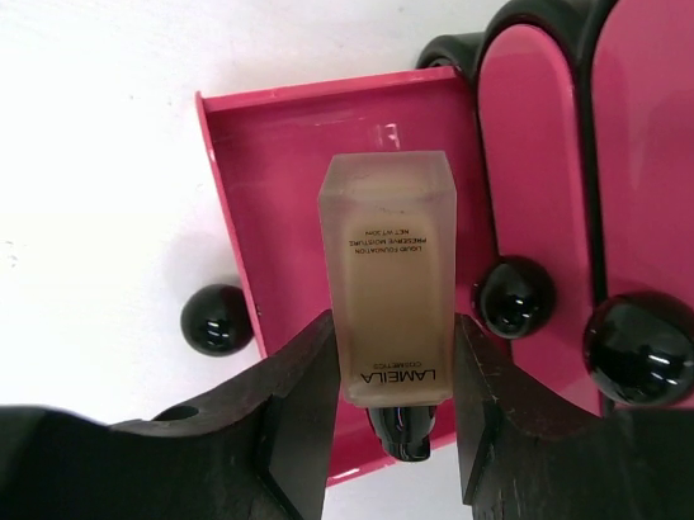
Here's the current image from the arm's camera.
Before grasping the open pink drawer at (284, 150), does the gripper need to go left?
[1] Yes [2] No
1
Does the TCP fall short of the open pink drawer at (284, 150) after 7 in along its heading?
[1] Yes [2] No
2
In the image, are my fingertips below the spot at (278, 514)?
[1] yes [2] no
2
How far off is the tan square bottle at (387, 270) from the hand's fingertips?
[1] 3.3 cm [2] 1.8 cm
1
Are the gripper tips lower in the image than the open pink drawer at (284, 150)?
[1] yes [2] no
1
